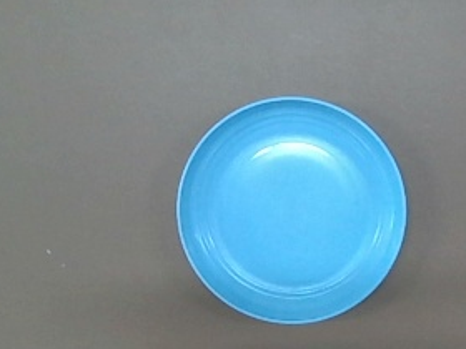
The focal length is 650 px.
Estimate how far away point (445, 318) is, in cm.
59.5
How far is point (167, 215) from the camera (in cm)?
58.2
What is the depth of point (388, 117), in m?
0.570
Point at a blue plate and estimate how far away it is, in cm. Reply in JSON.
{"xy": [292, 190], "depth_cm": 57.3}
